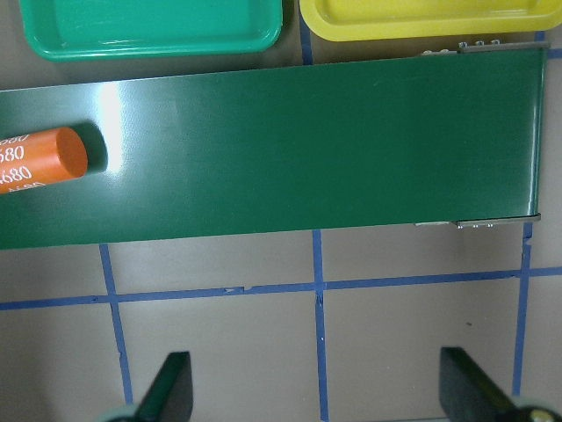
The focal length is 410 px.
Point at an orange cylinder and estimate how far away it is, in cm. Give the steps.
Pixel: (46, 157)
Edges: (35, 132), (45, 184)
Span in the image = sqrt((45 - 35)^2 + (184 - 132)^2) = 53 px
True span ≈ 4.6 cm
Depth = focal length * true span / span in the image = 410 * 4.6 / 53 = 35.6 cm
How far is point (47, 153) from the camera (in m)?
0.347
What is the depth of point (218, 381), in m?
0.510
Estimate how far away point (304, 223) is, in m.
0.386
